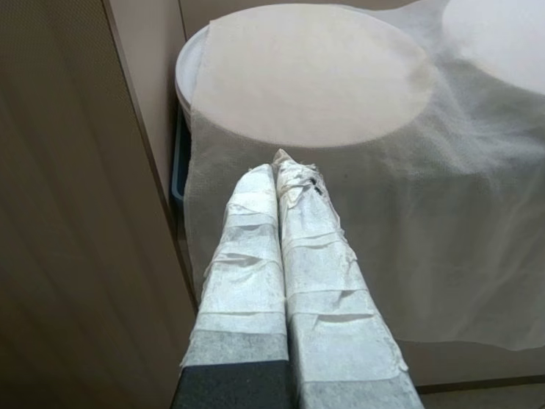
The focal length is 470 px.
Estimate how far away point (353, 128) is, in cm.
36.6
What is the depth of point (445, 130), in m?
0.377
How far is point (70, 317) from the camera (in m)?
0.539
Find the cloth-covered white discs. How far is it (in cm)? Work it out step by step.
Position in the image: (309, 72)
Edges: (199, 67), (434, 84)
Span in pixels = sqrt((434 - 199)^2 + (84 - 67)^2) = 236 px
Physical span ≈ 20.7 cm
Distance = focal length * physical span / span in pixels = 470 * 20.7 / 236 = 41.2 cm
